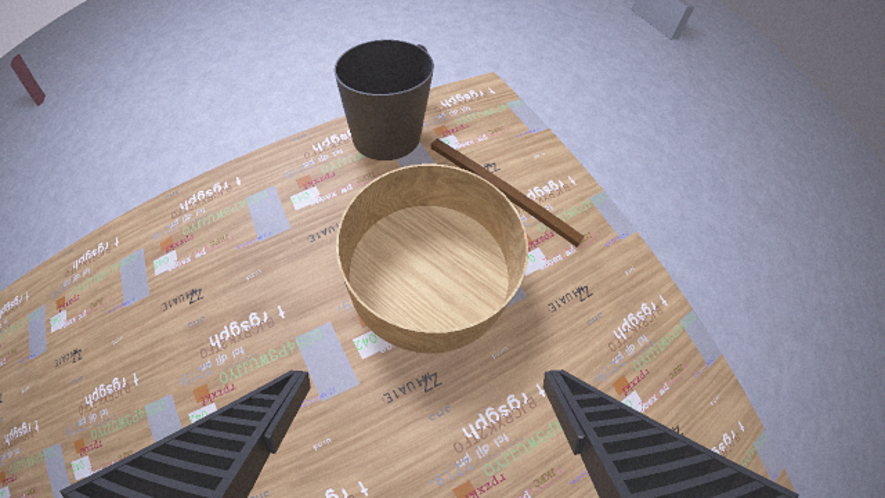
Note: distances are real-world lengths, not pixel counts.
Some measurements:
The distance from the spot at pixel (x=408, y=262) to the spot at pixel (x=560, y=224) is 15.8 cm.
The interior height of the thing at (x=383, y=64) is 9.4 cm.
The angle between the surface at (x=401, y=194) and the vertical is 1°.
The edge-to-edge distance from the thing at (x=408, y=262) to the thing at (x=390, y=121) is 5.9 cm.
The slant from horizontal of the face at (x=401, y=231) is 0°.
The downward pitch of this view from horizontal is 61°.
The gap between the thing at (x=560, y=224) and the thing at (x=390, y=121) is 1.4 cm.
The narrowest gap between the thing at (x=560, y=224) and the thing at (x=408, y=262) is 4.4 cm.
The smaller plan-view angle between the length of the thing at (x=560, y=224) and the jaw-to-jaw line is 39°.
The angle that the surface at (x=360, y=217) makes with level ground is 89°.
